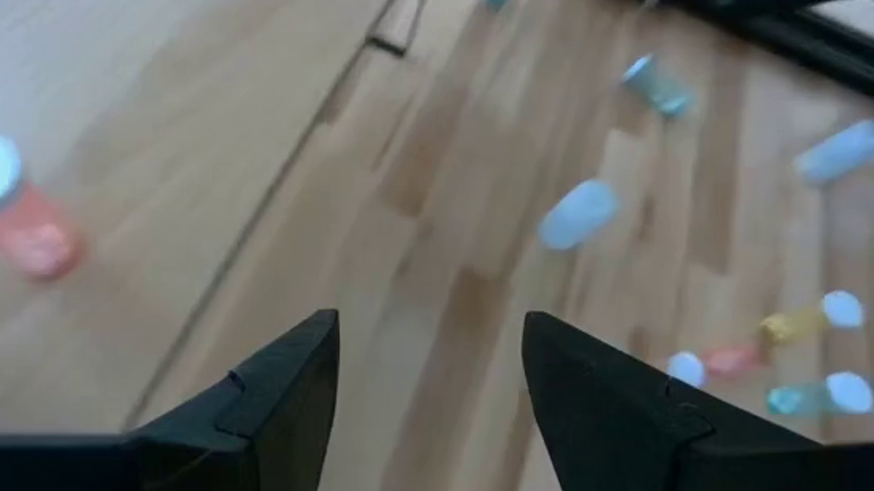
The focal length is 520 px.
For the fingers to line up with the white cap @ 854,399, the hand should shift 11.8 inches right.
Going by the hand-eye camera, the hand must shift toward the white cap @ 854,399 down.
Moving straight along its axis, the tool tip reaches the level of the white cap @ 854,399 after 7.6 inches.
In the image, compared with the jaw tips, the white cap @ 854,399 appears lower.
